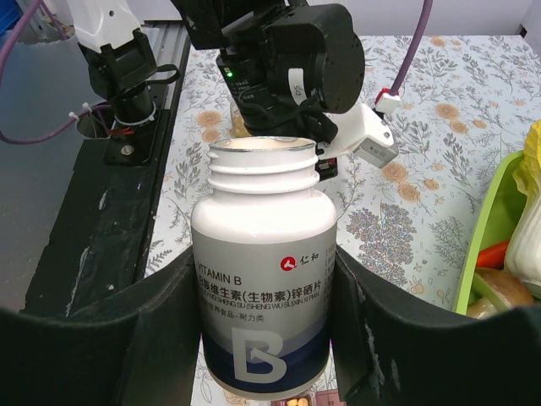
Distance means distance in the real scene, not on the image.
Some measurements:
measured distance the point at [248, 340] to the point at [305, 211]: 2 inches.
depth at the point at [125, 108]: 19 inches.
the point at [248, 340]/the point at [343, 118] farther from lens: The point at [343, 118].
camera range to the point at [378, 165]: 13 inches.
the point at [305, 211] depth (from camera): 4 inches.
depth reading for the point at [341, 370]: 4 inches.
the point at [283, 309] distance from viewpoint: 4 inches.
